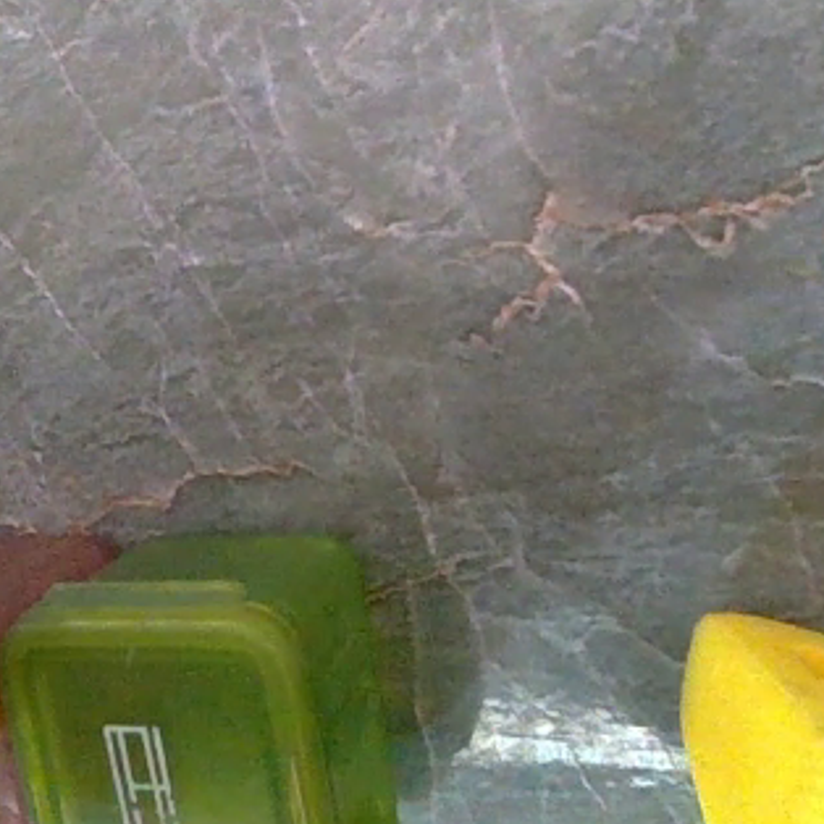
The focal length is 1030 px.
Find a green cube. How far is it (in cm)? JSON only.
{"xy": [192, 694], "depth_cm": 8.7}
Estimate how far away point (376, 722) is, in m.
0.103
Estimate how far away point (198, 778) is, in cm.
8.9
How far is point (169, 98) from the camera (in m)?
0.103
